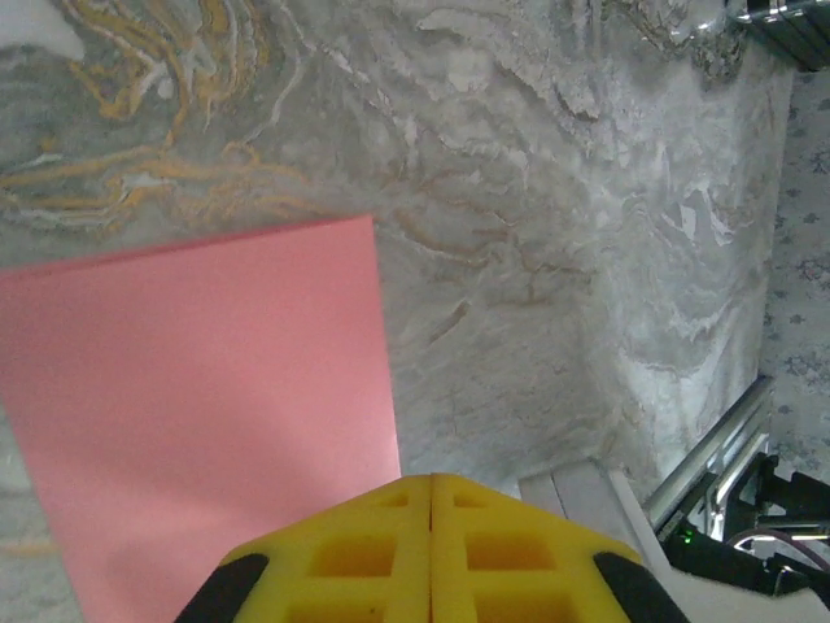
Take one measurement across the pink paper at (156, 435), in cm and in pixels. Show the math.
True size ~ 10.4 cm
Edges: (25, 456), (391, 400)
Size in pixels = sqrt((391 - 25)**2 + (456 - 400)**2) = 370 px
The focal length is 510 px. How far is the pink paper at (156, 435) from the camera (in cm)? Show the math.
Distance from the camera = focal length * true size / size in pixels = 510 * 10.4 / 370 = 14.3 cm
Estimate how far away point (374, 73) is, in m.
0.156
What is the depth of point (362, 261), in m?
0.165
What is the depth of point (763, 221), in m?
0.474
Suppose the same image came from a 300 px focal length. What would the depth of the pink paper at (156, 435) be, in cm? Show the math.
Distance from the camera = focal length * true size / size in pixels = 300 * 10.4 / 370 = 8.4 cm
